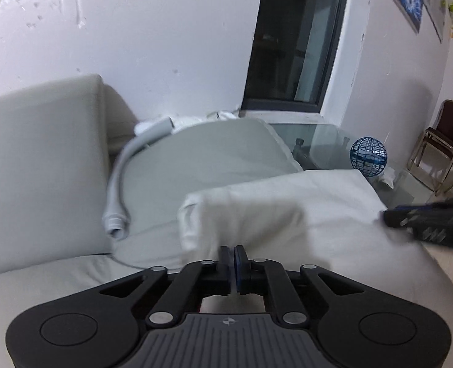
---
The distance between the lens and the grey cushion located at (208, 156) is 345 mm.
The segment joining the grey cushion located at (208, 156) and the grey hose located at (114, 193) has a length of 167 mm.
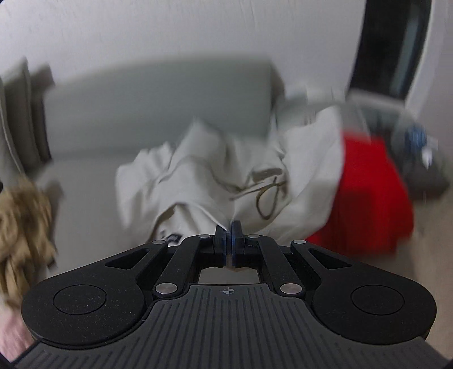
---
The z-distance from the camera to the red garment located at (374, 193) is 343 mm.
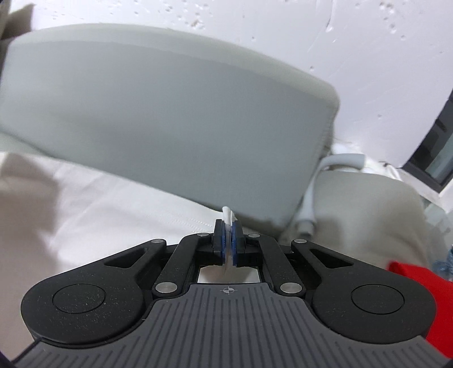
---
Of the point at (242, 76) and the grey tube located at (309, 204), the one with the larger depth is the grey tube located at (309, 204).
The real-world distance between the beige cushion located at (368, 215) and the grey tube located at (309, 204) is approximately 106 mm.
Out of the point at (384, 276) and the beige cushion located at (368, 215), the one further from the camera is the beige cushion located at (368, 215).
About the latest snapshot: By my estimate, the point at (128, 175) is 322 mm from the camera.
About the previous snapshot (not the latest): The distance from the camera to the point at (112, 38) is 535 mm.
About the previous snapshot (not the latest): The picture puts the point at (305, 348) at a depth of 35 mm.
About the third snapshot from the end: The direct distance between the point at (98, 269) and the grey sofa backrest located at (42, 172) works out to 176 mm.
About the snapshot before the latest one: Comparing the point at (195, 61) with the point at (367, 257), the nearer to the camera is the point at (367, 257).
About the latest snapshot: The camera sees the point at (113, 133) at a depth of 299 mm.
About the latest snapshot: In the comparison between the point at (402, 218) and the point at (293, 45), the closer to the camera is the point at (402, 218).
